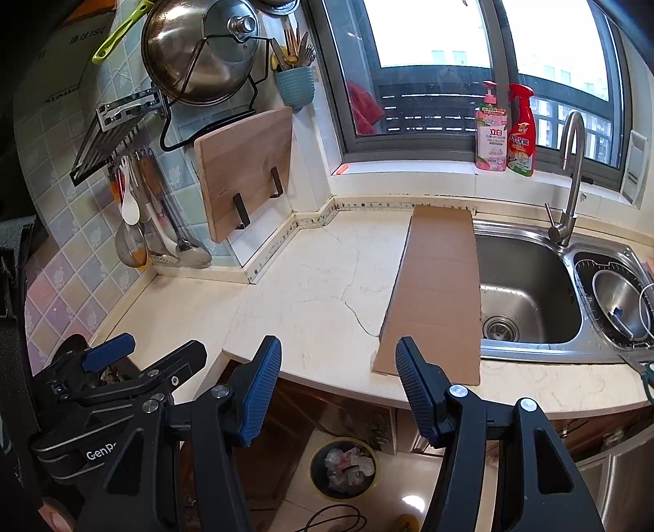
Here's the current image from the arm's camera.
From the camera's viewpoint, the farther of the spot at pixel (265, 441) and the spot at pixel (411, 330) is the spot at pixel (265, 441).
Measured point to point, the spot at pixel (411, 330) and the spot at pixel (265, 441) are 730 mm apart.
